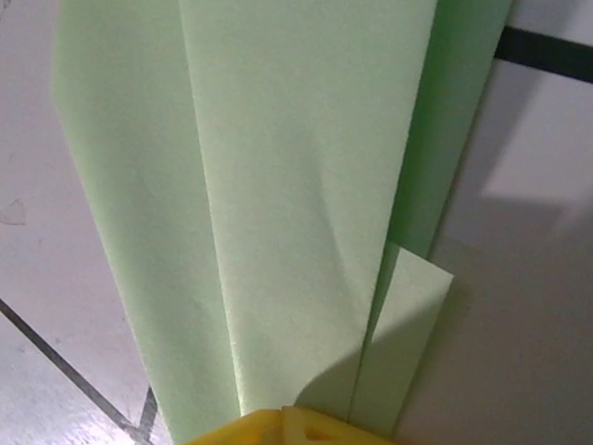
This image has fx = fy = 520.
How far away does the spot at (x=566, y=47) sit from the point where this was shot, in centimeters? about 6.5 cm
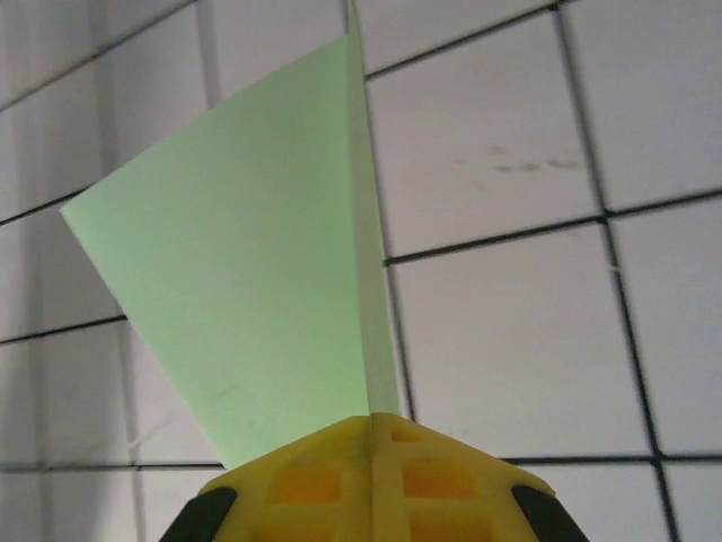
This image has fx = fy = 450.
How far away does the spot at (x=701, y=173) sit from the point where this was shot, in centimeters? about 17.5 cm
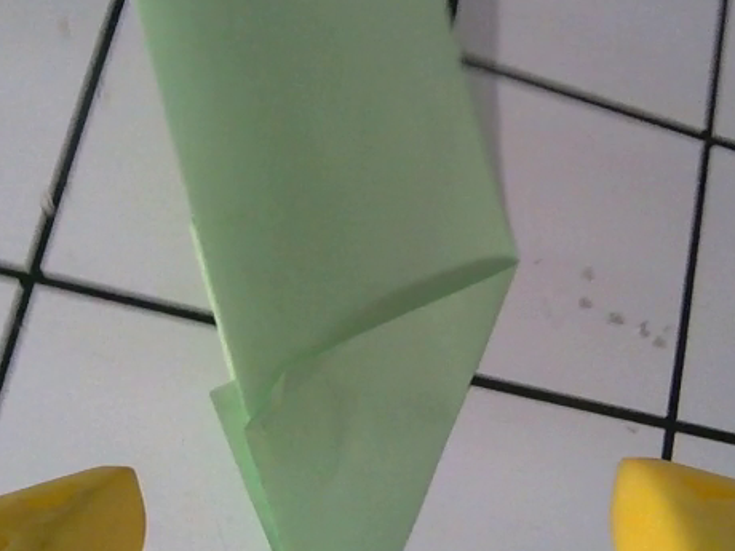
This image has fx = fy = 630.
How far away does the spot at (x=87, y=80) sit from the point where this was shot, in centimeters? about 18.0 cm
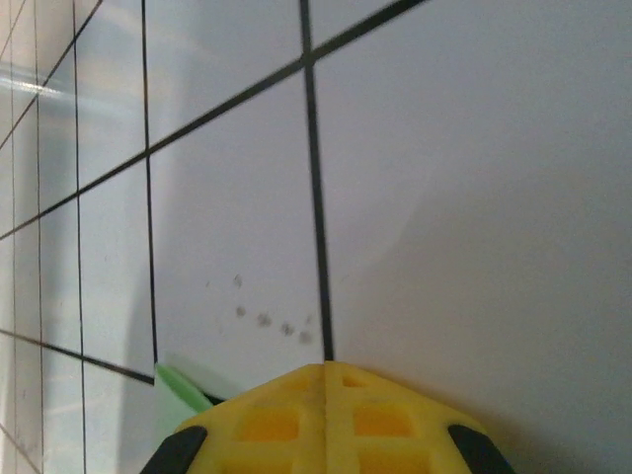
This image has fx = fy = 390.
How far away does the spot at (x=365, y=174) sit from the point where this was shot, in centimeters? about 9.2 cm
